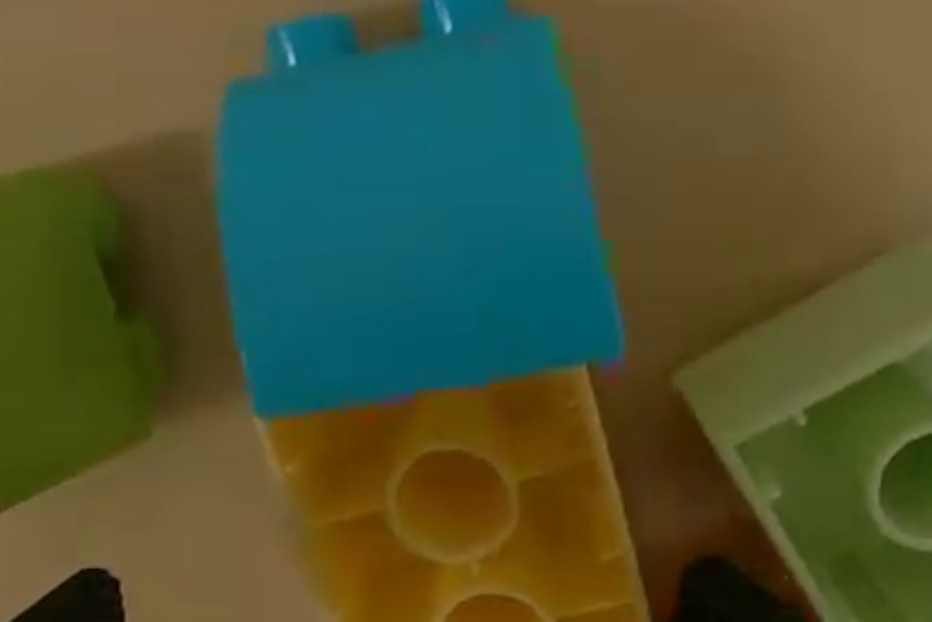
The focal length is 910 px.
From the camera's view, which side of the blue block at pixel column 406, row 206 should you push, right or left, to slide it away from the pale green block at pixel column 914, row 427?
Right
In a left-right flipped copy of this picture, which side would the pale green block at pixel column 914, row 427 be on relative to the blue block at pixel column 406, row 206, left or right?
Left
